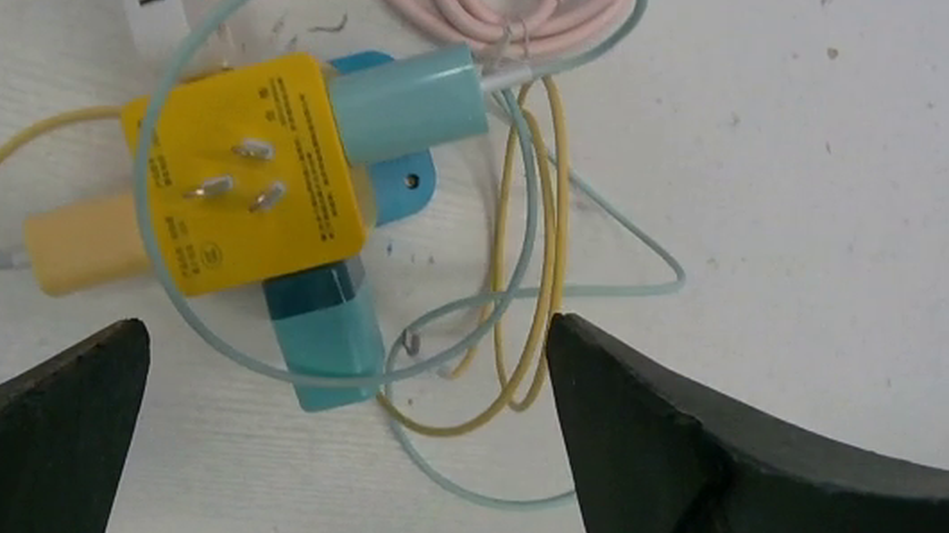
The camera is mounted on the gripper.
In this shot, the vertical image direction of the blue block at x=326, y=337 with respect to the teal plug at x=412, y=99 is down.
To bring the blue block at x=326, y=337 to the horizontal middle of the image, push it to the right.
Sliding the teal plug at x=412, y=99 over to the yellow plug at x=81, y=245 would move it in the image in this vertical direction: down.
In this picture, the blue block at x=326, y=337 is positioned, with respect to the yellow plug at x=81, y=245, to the right.
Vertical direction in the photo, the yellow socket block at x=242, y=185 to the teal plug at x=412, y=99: up.
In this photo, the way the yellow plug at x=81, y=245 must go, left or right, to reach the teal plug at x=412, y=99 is right.
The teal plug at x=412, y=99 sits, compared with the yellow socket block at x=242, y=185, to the right in the photo.
